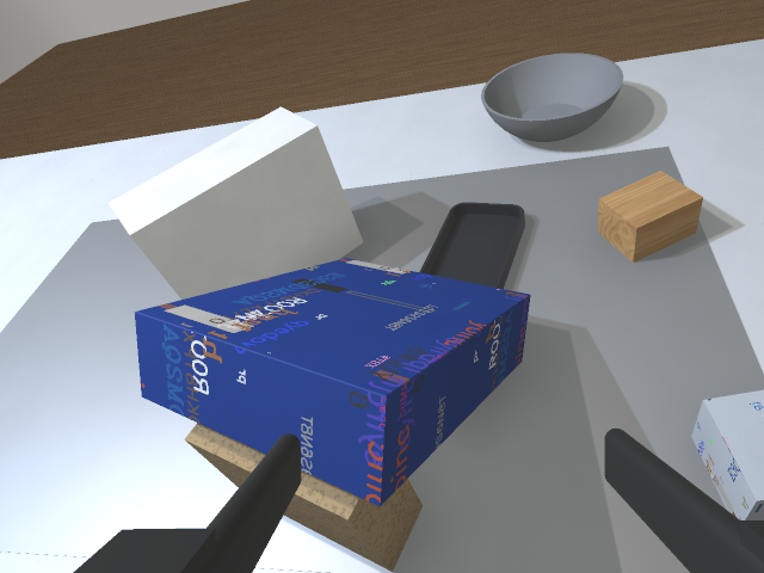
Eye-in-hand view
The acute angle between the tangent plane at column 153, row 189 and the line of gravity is 90°.
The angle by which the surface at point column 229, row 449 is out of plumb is 90°.
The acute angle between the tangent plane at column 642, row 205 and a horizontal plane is 0°.
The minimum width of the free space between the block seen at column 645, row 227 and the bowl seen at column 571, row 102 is 3.6 inches.
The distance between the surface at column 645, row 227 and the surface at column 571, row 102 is 8.8 inches.
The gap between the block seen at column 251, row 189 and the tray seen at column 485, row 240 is 2.8 inches.
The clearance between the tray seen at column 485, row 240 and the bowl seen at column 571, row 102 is 3.2 inches.
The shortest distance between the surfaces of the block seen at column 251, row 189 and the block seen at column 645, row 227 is 7.5 inches.
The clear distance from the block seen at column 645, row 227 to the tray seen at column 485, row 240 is 2.2 inches.
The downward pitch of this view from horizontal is 43°.
